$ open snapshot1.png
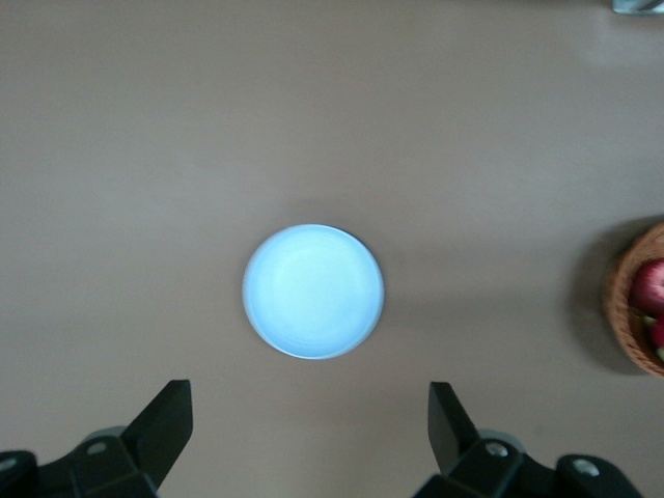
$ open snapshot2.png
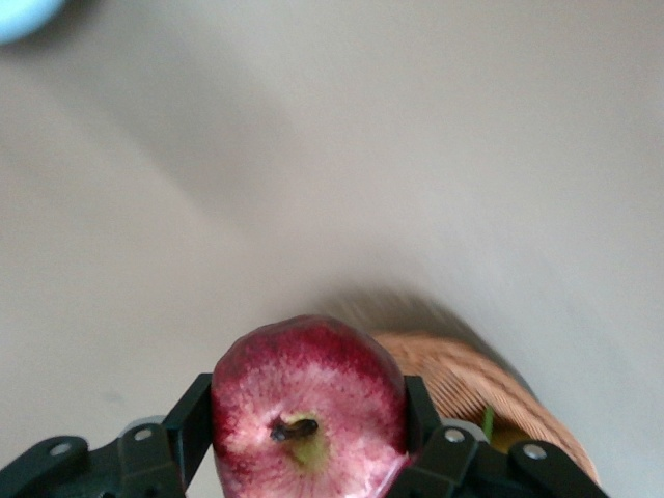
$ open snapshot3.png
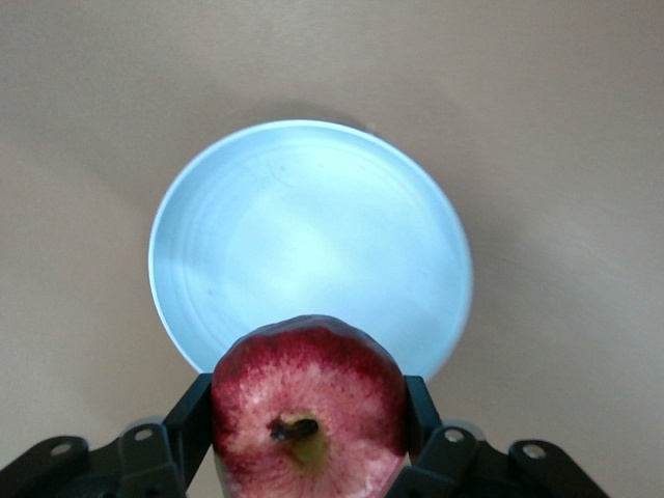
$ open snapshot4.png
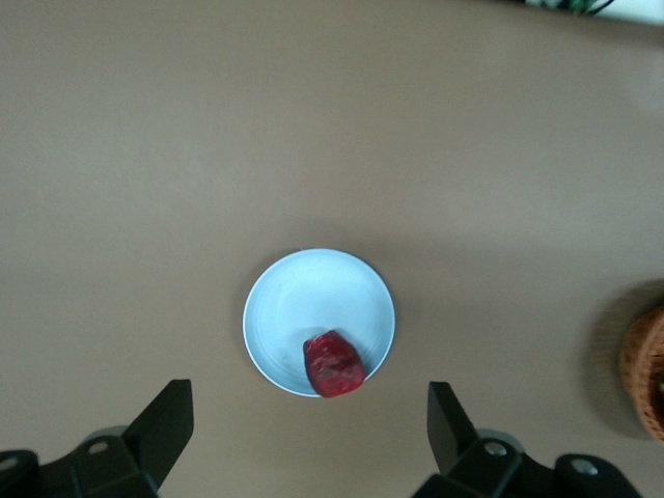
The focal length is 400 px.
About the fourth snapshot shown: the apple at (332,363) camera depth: 19.4 inches
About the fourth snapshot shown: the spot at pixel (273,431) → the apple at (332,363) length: 6.2 inches
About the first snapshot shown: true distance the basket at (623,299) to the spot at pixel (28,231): 33.8 inches
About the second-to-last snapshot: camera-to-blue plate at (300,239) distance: 10.1 inches
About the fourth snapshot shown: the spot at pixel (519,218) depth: 22.1 inches
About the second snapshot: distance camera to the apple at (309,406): 5.1 inches
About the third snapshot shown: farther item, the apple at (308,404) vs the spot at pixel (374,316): The spot at pixel (374,316)
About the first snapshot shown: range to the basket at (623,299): 22.0 inches
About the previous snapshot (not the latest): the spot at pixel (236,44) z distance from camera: 8.9 inches
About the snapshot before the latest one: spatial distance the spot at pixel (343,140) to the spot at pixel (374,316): 4.6 inches
